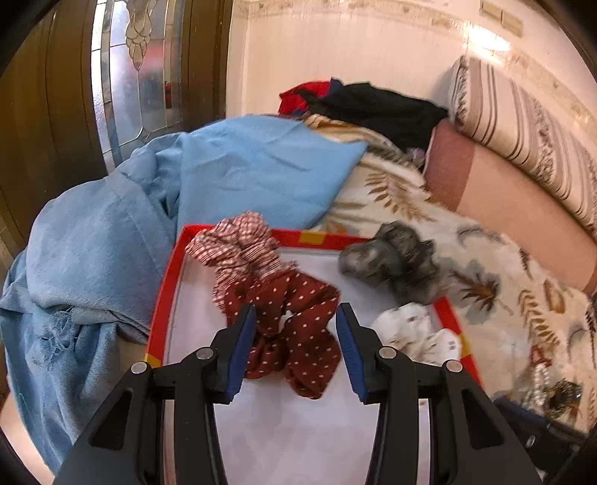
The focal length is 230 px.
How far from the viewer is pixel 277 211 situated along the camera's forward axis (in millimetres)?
290

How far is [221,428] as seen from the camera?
0.366ft

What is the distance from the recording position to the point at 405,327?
0.153 meters

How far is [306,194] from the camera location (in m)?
0.337

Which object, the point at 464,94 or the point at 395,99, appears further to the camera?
the point at 395,99

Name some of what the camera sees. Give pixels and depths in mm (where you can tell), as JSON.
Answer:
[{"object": "striped bolster", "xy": [522, 111]}, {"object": "red checked scrunchie", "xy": [238, 243], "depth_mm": 178}, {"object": "red-rimmed white tray", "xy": [164, 297], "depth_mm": 151}, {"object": "blue cloth", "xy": [242, 175], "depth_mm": 337}, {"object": "dark red dotted scrunchie", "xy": [298, 343], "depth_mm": 122}]

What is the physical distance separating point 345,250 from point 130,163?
0.385 m

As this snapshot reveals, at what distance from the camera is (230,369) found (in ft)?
0.232

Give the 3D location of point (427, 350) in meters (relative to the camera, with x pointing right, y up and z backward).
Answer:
(0.101, -0.078, -0.144)

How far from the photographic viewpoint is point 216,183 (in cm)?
29.7

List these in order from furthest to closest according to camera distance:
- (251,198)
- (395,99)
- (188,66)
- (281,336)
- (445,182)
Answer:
(188,66)
(395,99)
(445,182)
(251,198)
(281,336)

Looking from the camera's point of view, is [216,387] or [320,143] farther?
[320,143]

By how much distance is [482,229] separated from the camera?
0.396 metres

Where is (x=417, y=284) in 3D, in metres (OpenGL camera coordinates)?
(0.105, -0.031, -0.179)

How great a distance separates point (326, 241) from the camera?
234mm

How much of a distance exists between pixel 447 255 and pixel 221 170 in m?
0.374

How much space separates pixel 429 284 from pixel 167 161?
446mm
